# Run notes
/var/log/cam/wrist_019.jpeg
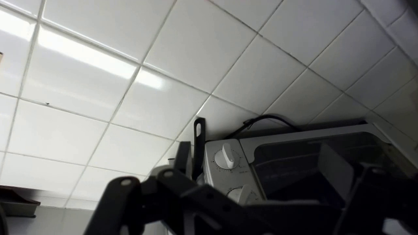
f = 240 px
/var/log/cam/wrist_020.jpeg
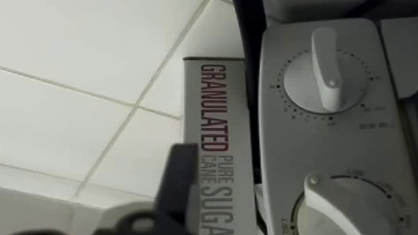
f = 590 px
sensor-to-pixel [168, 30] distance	346 millimeters
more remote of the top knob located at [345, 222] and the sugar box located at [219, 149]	the sugar box
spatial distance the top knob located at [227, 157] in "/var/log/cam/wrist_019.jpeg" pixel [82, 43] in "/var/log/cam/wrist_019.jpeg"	254 millimeters
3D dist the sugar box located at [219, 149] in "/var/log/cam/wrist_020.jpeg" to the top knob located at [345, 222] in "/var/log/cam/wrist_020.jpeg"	109 millimeters
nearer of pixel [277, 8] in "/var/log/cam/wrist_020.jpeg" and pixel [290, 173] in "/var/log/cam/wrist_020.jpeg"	pixel [290, 173] in "/var/log/cam/wrist_020.jpeg"
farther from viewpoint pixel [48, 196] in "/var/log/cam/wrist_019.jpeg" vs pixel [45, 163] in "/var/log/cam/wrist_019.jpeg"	pixel [48, 196] in "/var/log/cam/wrist_019.jpeg"
